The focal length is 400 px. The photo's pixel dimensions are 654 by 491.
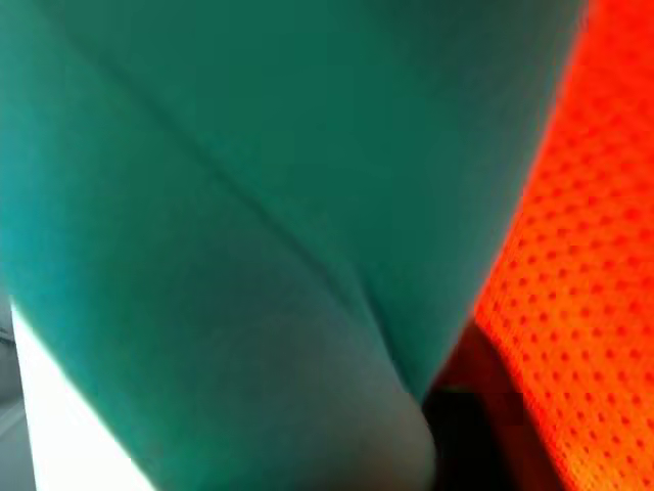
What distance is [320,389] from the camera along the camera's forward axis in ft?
0.290

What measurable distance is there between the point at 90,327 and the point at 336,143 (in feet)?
0.152

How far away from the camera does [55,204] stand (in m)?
0.060

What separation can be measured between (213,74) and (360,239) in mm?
34

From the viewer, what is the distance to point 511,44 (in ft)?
0.222

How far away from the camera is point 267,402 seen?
77mm

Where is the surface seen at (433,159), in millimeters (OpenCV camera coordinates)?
(19, -15, 68)

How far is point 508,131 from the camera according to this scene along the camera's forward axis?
2.90 inches

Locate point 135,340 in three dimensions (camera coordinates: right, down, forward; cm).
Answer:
(-2.7, 1.4, 5.9)

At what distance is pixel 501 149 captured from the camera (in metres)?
0.074

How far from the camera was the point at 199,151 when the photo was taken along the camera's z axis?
6.2 centimetres

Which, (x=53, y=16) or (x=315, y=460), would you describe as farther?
(x=315, y=460)

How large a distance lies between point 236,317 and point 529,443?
49 mm

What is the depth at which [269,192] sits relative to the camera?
2.48 inches

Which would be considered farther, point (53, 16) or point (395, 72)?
point (395, 72)

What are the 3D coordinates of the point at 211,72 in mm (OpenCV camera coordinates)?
(-16, -26, 59)

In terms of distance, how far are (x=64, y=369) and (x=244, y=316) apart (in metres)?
0.030

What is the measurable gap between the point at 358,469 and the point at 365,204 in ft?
0.190

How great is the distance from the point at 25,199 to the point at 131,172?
1.7 cm

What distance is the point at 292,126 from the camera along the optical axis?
0.198ft
